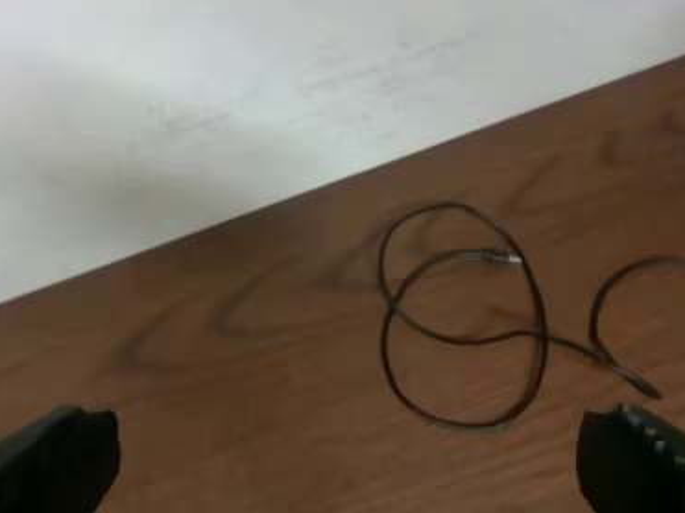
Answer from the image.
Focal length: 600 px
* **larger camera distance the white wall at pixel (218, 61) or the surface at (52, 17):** the white wall at pixel (218, 61)
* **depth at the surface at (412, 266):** 581 millimeters
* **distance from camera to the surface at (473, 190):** 625 millimeters
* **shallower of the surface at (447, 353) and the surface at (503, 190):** the surface at (447, 353)
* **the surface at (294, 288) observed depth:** 571 millimeters
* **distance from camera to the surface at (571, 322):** 552 millimeters
